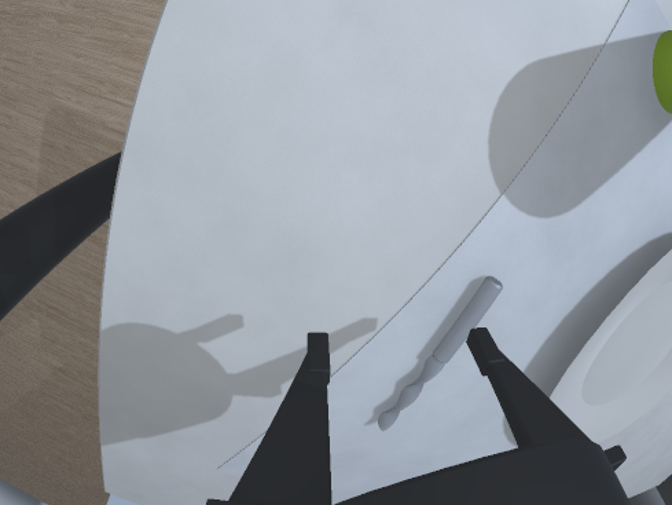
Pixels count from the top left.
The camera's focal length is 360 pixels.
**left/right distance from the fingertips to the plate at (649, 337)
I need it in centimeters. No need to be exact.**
22 cm right

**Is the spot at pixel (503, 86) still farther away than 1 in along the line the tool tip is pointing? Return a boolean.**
true

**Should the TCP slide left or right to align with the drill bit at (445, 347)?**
right

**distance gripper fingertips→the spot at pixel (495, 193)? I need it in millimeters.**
72 mm

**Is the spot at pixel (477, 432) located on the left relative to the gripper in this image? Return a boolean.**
false

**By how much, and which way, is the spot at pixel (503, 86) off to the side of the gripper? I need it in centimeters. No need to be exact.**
4 cm right

